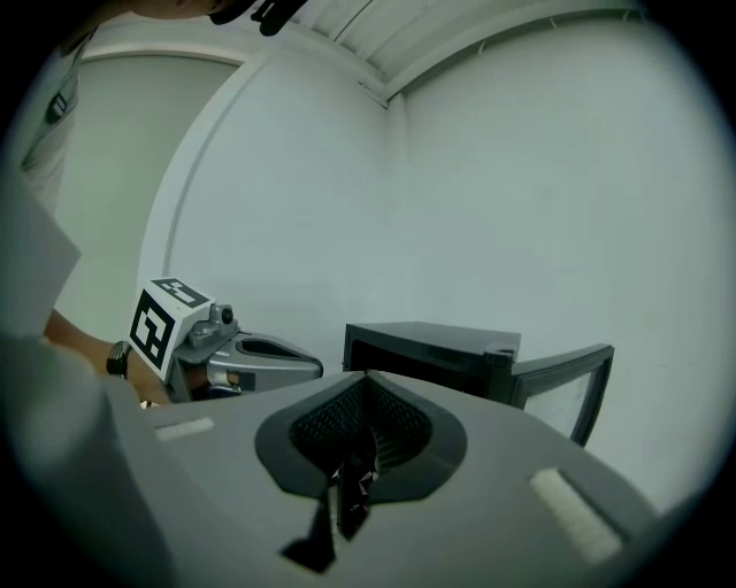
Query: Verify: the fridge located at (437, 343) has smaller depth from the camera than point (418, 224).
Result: Yes.
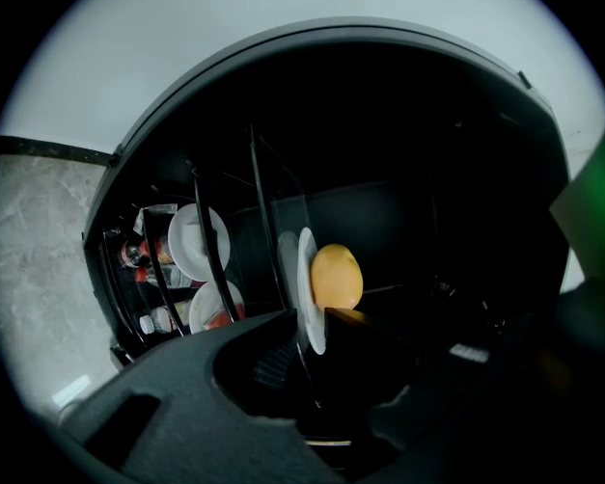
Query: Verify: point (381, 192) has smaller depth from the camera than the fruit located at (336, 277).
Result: No.
